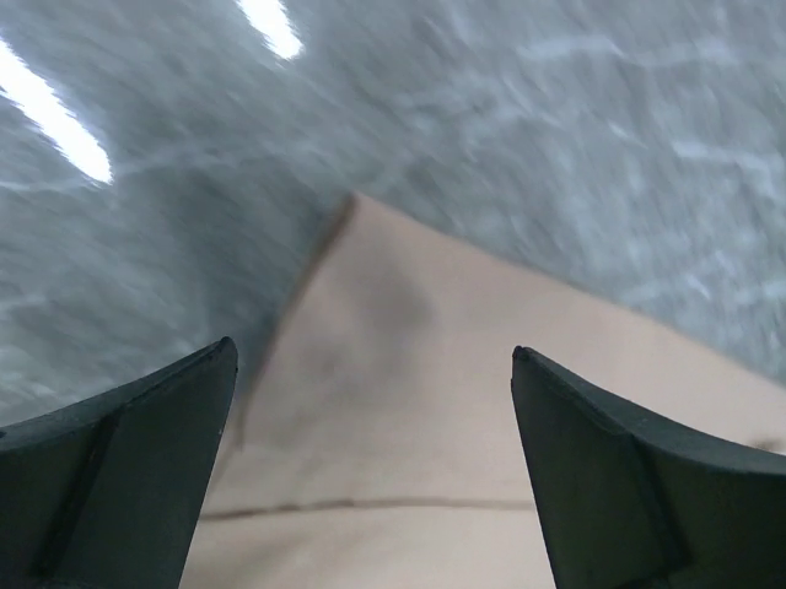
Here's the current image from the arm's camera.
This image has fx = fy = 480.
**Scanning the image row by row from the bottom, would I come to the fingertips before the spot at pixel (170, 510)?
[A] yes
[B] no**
[B] no

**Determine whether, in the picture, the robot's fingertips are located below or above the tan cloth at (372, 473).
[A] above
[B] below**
[A] above

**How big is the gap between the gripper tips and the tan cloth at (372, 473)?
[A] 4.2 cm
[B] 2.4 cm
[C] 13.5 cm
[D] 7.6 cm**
[C] 13.5 cm

